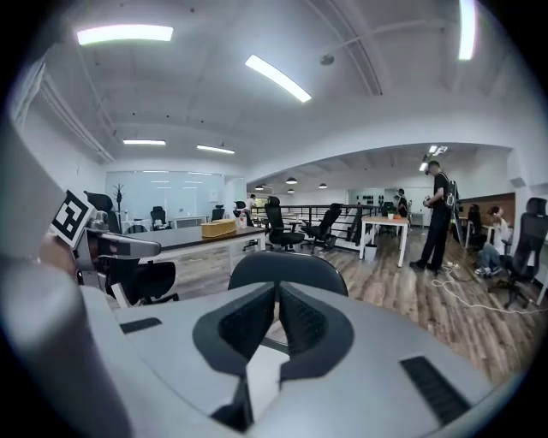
How far does the camera sit from the backrest located at column 288, row 267? I need it in m.
0.43 m
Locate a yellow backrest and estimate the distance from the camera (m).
I don't see any yellow backrest in this image.
I'd like the distance from the camera to pixel column 171, row 171. I need it in m.
3.56 m
